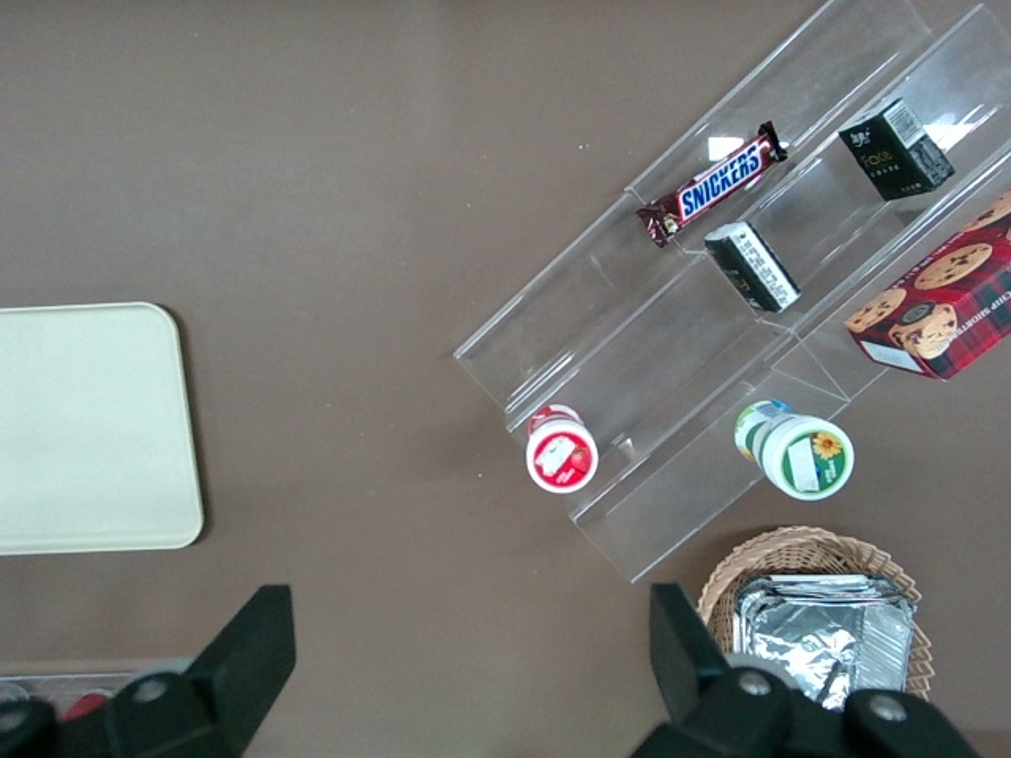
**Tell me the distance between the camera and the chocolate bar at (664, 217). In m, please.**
0.517 metres

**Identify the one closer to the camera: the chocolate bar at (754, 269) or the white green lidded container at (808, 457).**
The white green lidded container

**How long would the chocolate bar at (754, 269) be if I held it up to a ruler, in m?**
0.073 metres

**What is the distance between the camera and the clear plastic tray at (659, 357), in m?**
0.627 metres

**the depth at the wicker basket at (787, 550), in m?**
0.641 metres

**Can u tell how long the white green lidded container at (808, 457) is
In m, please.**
0.082 metres

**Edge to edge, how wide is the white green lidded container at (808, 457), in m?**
0.046 metres

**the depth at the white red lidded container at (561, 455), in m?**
0.447 metres

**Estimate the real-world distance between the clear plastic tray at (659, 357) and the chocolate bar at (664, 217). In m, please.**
0.160 metres

